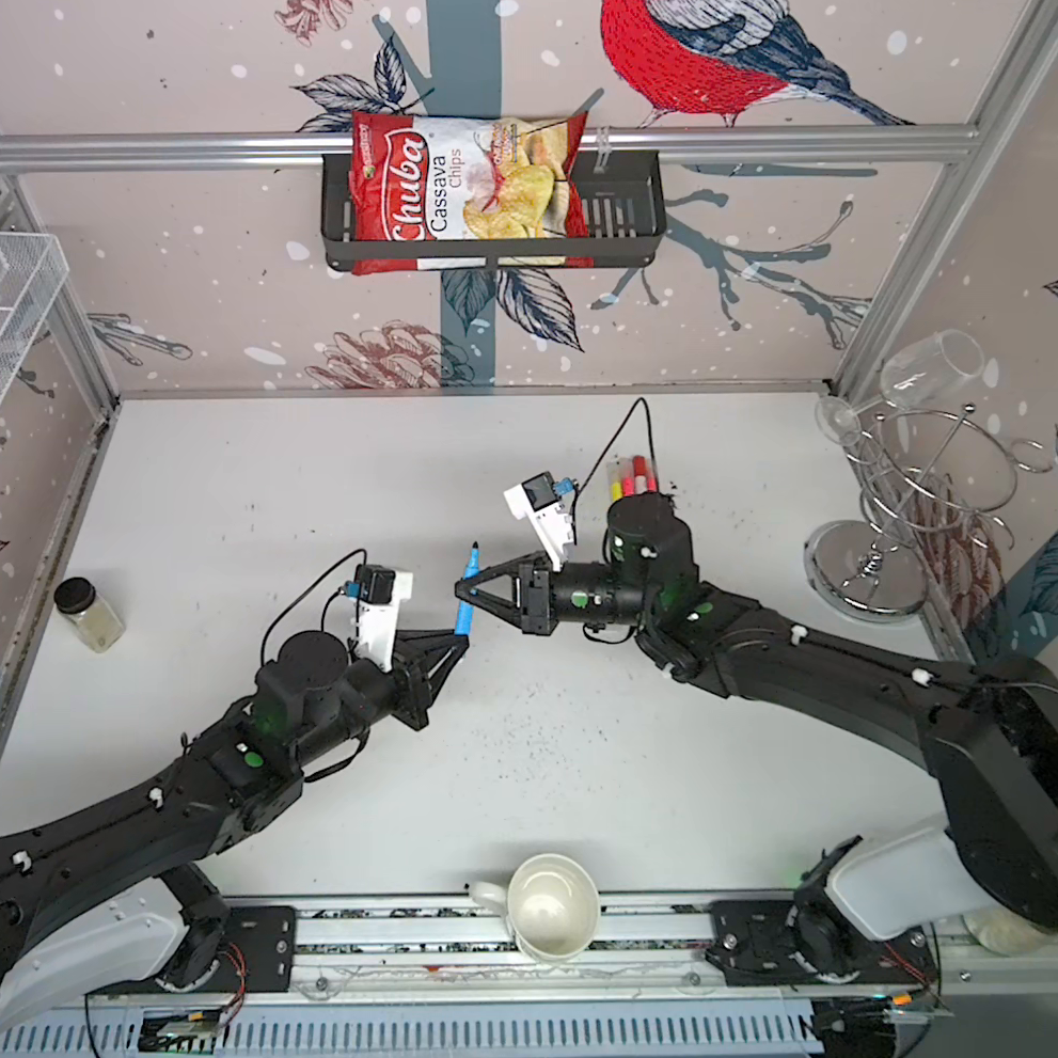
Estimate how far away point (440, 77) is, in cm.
91.9
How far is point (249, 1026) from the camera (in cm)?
71.4
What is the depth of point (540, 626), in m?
0.70
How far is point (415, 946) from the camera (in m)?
0.76
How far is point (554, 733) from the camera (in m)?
0.89
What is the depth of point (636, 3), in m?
0.86
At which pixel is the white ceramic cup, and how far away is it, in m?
(551, 899), 0.766 m
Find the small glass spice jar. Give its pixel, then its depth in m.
(81, 604), 0.886 m
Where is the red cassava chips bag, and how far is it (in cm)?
(427, 192), 89.9 cm
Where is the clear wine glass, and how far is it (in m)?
(953, 356), 0.824 m
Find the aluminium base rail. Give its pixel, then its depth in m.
(300, 982), 0.735 m
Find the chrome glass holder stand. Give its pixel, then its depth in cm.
(937, 472), 103.4 cm
